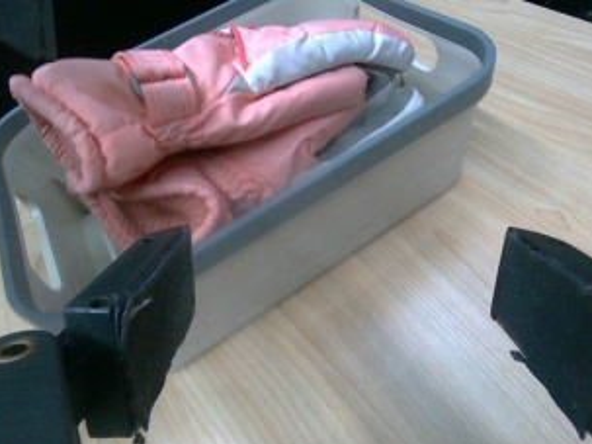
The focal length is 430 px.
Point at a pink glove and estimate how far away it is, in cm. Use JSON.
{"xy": [126, 110], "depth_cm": 18.5}
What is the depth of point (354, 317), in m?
0.240
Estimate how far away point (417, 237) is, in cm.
26.4
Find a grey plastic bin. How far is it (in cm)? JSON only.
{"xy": [258, 259], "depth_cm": 20.8}
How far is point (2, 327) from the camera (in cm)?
28.1
